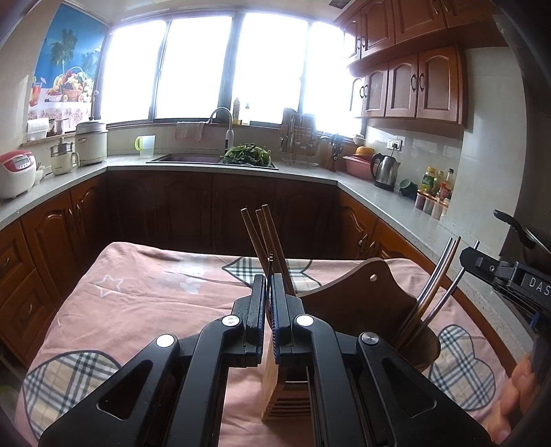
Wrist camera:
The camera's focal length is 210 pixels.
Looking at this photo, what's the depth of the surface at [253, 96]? The distance from the camera to the surface at [253, 96] is 1.58 m.
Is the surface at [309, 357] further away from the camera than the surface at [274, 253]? no
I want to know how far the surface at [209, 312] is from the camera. Measured from the camera, the surface at [209, 312] is 0.30 m away.
